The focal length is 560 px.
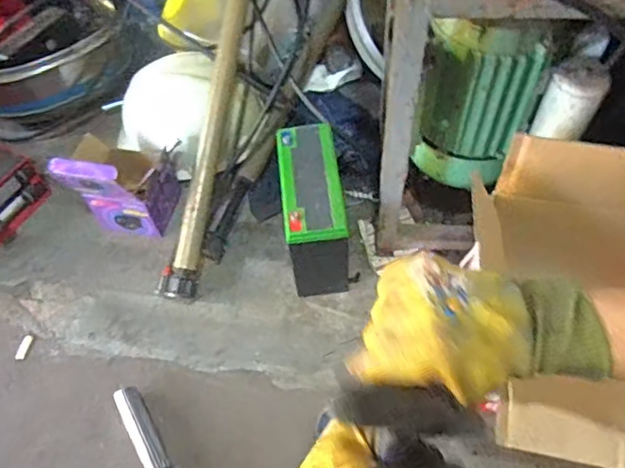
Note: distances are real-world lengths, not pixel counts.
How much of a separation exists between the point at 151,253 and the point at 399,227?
0.380 metres

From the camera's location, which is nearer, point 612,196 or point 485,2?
point 485,2

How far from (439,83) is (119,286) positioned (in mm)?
540

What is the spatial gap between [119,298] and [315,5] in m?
0.651

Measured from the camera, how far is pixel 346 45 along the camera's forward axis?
3.197 feet

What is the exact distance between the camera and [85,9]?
1075 millimetres

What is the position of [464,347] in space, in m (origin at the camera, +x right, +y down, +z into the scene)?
(0.090, 0.067, 0.331)

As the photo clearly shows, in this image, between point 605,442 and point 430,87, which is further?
point 430,87

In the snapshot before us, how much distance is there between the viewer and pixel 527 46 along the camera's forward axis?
57.5 cm

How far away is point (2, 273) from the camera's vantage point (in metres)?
0.867

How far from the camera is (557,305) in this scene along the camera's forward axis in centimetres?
35.4

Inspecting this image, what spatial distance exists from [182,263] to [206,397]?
0.189 m

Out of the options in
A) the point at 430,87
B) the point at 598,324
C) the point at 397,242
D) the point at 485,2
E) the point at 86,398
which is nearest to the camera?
the point at 598,324

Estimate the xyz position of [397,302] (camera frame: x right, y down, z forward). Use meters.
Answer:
(0.055, 0.044, 0.360)

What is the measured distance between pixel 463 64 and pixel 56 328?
0.657 m

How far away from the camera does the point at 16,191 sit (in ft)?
2.901

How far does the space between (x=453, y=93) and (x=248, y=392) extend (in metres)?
0.464

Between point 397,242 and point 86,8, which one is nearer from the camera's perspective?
point 397,242

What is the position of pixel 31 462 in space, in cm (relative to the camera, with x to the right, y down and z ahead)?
(-35.8, 29.1, 71.2)

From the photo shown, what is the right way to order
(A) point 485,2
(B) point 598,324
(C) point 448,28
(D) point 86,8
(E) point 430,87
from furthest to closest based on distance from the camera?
(D) point 86,8
(E) point 430,87
(C) point 448,28
(A) point 485,2
(B) point 598,324

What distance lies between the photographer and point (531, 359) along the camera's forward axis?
1.148 ft

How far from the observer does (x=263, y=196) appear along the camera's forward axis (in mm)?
897

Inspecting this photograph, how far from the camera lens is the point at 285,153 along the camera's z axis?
2.456 feet
